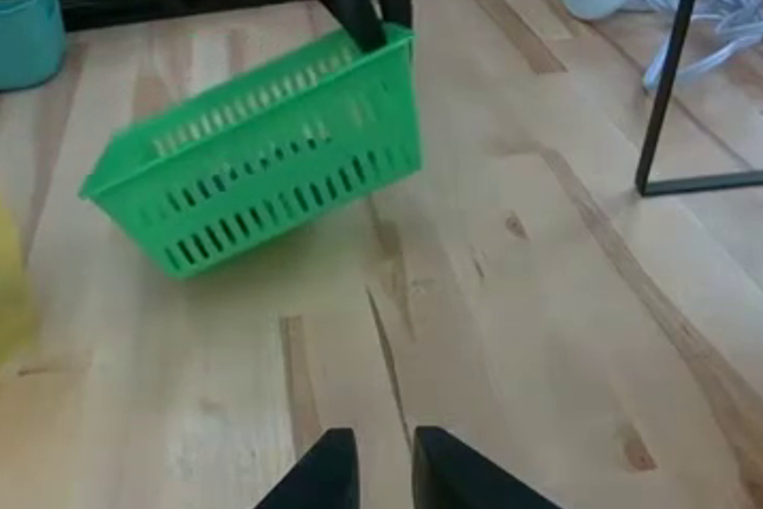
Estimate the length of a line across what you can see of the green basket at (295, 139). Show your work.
Real size ≈ 13.7 cm
Edges: (118, 221), (411, 84)
Apparent size = √((411 - 118)² + (221 - 84)²) = 323 px
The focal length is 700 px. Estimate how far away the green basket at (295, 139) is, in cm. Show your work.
Depth = focal length × real size / apparent size = 700 × 13.7 / 323 = 29.7 cm
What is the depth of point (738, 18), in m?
0.45
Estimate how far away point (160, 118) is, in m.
0.37
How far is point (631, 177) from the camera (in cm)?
38.4
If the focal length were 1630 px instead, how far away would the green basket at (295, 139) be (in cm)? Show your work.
Depth = focal length × real size / apparent size = 1630 × 13.7 / 323 = 69.1 cm
